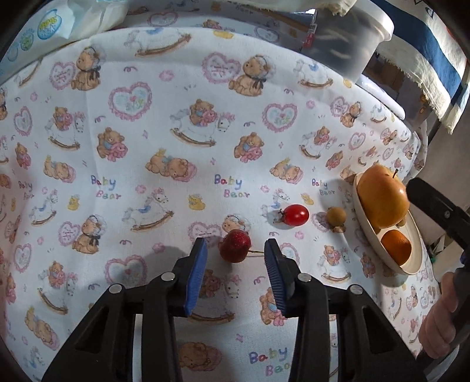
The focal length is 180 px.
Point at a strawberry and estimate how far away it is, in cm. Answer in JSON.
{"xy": [235, 245], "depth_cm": 12.5}
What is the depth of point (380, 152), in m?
0.235
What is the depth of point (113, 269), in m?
0.107
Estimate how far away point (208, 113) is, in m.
0.137
